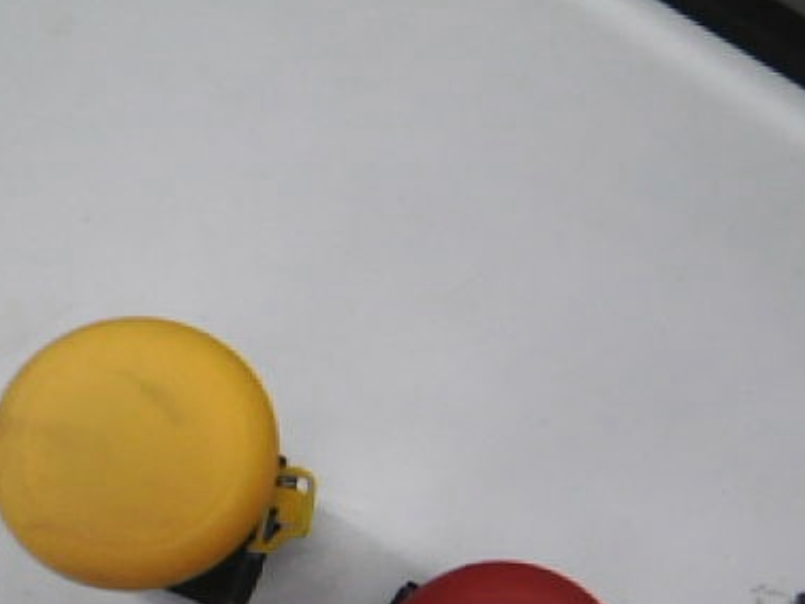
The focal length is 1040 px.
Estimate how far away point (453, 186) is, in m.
0.241
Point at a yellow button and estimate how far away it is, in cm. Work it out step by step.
Position in the image: (133, 442)
Opposite edges: (133, 319), (133, 587)
Span in pixels = 587 - 319 = 268 px
Physical span ≈ 3.7 cm
Depth = focal length * physical span / span in pixels = 1040 * 3.7 / 268 = 14.4 cm
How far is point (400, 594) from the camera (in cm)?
21.1
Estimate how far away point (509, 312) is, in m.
0.235
